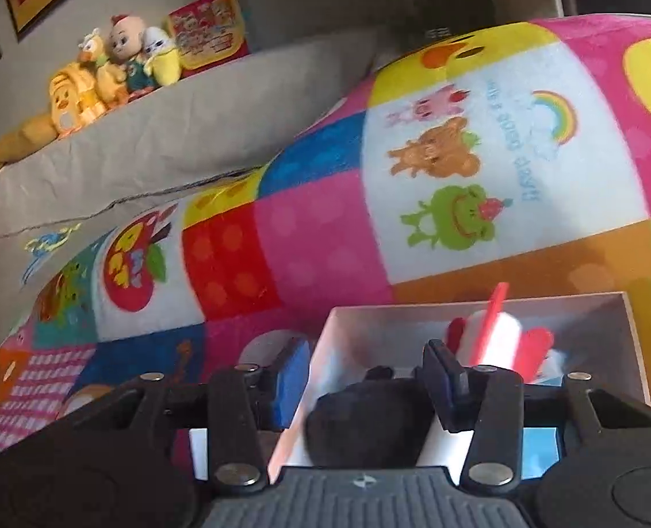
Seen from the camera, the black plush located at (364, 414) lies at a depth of 8.7 inches.
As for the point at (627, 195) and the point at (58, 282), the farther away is the point at (58, 282).
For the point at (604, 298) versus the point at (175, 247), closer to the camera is the point at (604, 298).
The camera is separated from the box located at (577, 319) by 9.2 inches.
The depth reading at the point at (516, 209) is 10.9 inches.
